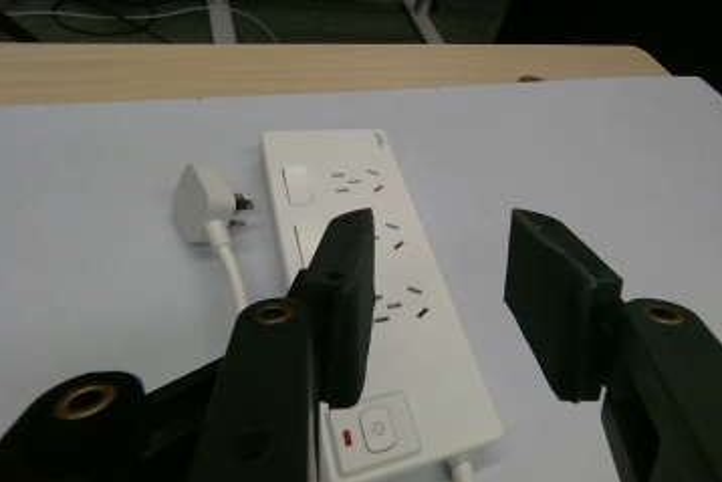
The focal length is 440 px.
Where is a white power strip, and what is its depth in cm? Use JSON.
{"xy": [422, 418], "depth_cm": 20.2}
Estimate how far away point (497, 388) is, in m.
0.246
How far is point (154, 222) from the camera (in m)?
0.253
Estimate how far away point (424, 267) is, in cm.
25.1
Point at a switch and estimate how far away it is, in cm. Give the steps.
Location: (378, 426)
Edges: (371, 407), (383, 450)
Apparent size = √((383 - 371)² + (450 - 407)²) = 45 px
Actual size ≈ 1.8 cm
Distance from the camera = focal length × actual size / apparent size = 440 × 1.8 / 45 = 17.6 cm
